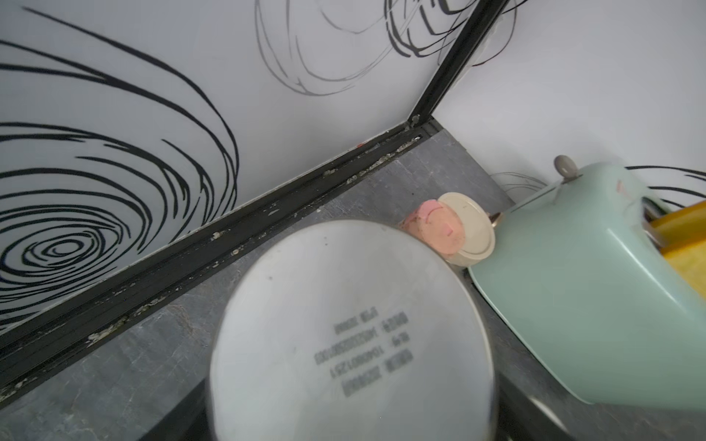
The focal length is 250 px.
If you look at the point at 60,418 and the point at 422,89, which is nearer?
the point at 60,418

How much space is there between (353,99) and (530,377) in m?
0.394

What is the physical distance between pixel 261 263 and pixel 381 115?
1.314 ft

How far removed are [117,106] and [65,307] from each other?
0.596ft

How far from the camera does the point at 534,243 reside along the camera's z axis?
0.246 meters

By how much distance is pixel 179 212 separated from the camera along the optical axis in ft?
0.826

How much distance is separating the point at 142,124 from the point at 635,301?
0.399m

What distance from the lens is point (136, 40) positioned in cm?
13.4

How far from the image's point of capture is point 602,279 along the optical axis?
215 mm

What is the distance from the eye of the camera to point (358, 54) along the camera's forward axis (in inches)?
10.44

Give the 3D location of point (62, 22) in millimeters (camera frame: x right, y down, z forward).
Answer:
(-130, -85, 112)

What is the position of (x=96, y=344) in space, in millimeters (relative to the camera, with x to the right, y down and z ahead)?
(-194, 87, 189)

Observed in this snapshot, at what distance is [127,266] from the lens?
0.254m

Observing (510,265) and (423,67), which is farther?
(423,67)

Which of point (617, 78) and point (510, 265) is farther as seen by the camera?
point (617, 78)

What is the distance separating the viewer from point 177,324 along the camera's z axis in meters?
0.210

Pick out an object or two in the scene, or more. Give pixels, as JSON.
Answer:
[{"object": "seed jar", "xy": [352, 336]}]

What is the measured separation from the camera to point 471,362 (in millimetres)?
65
